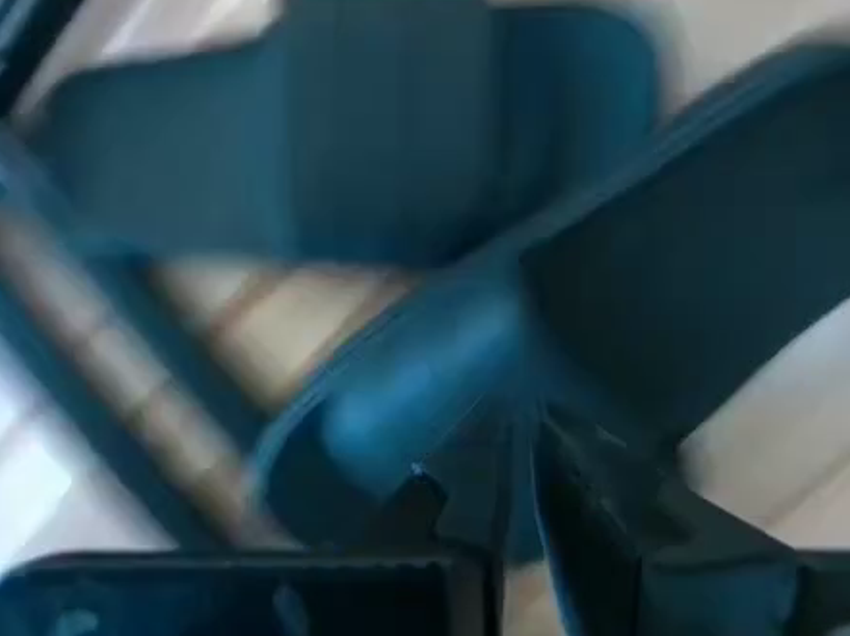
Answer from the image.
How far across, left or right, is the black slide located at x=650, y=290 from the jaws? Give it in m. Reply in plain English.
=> The lateral shift required before the jaws line up with the black slide located at x=650, y=290 is 0.045 m to the right.
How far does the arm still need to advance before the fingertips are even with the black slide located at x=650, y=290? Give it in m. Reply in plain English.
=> The forward distance from the fingertips along the gripper's pointing direction to the black slide located at x=650, y=290 is 0.077 m.
